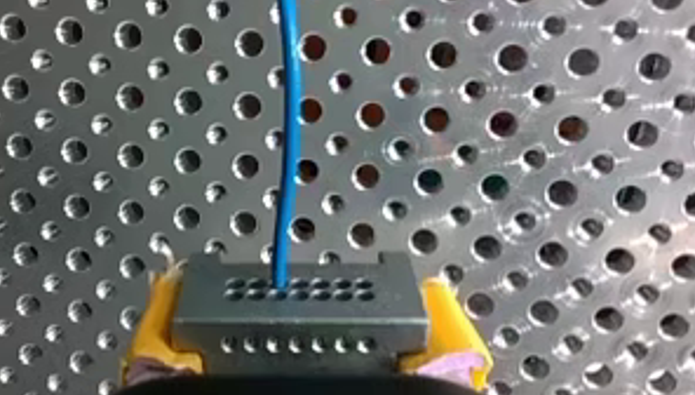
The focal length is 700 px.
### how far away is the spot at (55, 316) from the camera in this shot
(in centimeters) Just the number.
25.4

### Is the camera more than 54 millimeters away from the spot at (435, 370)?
Yes

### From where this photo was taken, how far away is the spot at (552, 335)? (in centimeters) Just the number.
24.0

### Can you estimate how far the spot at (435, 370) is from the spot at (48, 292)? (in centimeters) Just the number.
17.9

